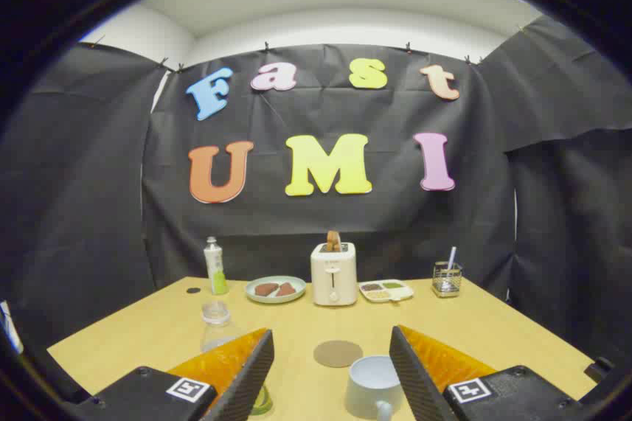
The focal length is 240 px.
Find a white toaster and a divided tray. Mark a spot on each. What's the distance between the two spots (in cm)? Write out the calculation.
White toaster: pixel (333, 273), depth: about 63.1 cm
Divided tray: pixel (386, 290), depth: about 70.6 cm
Gap in the image plane: about 18.0 cm
Depth gap = 70.6 - 63.1 = 7.5 cm
Distance = sqrt(gap in the image plane^2 + depth gap^2) = sqrt(18.0^2 + 7.5^2) = 19.5 cm
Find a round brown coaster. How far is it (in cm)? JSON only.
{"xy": [337, 353], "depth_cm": 39.6}
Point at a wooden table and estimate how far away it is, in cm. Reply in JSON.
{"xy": [153, 329], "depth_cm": 39.4}
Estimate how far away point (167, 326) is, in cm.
42.7
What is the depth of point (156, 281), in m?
0.882
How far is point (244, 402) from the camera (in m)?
0.076
